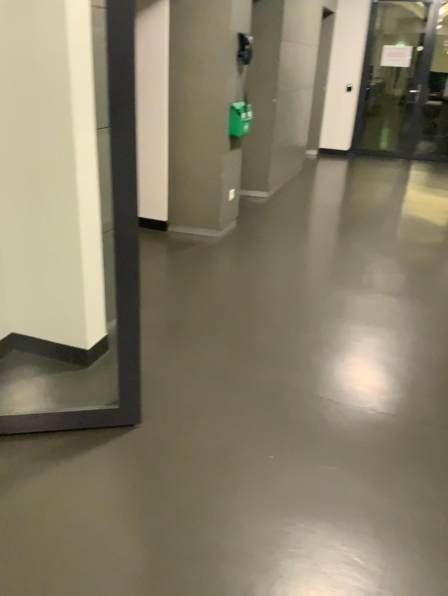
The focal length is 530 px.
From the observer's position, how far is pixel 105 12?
5.17 feet

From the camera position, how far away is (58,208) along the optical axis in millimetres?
2307

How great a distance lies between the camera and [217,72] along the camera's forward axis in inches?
157

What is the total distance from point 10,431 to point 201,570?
0.97 meters

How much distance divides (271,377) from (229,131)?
2.51m

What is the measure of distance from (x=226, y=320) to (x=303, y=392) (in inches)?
31.1

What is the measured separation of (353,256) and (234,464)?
2603 mm

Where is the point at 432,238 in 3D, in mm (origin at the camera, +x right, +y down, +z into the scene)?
(1864, -532, 4694)

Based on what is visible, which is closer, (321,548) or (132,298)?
(321,548)

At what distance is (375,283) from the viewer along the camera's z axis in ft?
12.3

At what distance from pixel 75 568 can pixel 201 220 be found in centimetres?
326

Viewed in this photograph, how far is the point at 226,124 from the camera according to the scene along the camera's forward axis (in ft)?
14.0

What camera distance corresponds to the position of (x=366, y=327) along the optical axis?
3133 mm

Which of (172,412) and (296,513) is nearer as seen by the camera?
(296,513)

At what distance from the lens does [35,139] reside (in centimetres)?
221

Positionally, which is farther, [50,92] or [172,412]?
[172,412]

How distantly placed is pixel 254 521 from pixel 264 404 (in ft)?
2.20

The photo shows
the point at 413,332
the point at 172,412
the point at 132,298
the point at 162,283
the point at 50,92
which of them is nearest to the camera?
the point at 132,298

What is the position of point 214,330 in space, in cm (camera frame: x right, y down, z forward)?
(-5, 18, 301)

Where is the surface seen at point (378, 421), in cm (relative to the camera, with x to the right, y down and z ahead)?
(68, 54, 232)

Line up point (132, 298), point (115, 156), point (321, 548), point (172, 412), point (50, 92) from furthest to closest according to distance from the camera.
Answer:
point (172, 412), point (50, 92), point (132, 298), point (115, 156), point (321, 548)

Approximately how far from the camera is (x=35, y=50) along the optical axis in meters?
2.06

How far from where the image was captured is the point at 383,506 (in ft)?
6.18
